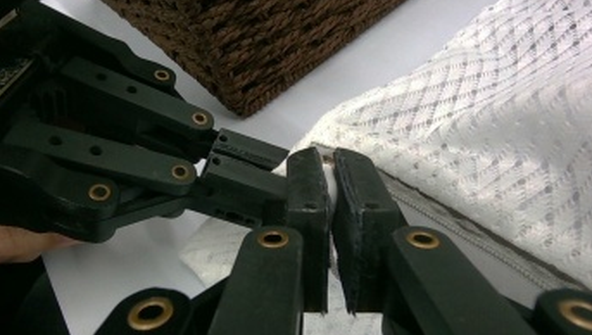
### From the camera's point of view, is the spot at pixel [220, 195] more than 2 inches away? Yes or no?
yes

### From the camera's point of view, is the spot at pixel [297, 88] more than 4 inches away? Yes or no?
yes

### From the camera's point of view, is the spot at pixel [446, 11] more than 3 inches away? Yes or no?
yes

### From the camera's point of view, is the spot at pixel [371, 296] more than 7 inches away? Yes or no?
no

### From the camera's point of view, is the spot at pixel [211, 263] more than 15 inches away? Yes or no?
no

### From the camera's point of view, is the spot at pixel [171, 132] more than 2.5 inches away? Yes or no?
yes

